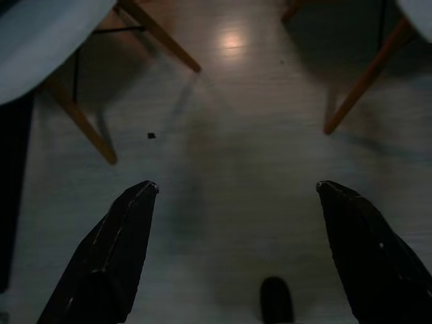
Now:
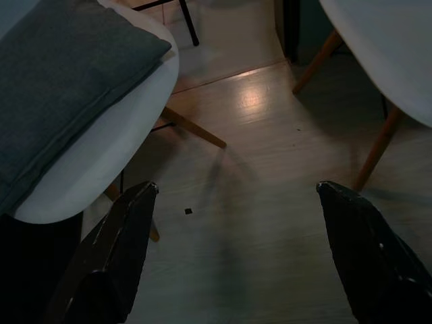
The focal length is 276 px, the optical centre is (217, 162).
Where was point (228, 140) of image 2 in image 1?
[204, 63]
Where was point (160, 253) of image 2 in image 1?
[116, 176]
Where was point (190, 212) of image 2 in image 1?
[153, 136]
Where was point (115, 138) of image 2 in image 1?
[61, 12]
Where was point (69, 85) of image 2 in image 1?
out of view
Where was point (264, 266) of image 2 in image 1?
[224, 199]
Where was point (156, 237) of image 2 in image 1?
[114, 160]
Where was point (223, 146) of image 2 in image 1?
[197, 70]
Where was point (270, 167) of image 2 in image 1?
[244, 99]
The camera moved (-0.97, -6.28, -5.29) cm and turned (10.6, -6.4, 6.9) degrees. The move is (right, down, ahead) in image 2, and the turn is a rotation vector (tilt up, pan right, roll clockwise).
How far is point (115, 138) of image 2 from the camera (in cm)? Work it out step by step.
Match in image 1: (61, 12)
Lens distortion: small
Without the rotation = (61, 12) rotated by (-10.6, 6.4, -6.9) degrees = (97, 94)
Disparity in y = 94 - 138 = -44 px
Pixels from centre = 94 - 162 = -68 px
Depth = (focal length * move down - pixels from centre * move ahead) / disparity = (276 * (-6.28) - (-68) * (-5.29)) / (-44) = (-1733.28 - 359.72) / (-44) = -2093 / (-44) = 47.6 cm
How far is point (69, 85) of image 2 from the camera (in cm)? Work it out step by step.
Match in image 1: out of view, so can't triangulate
Depth by eye ≈ 42.3 cm
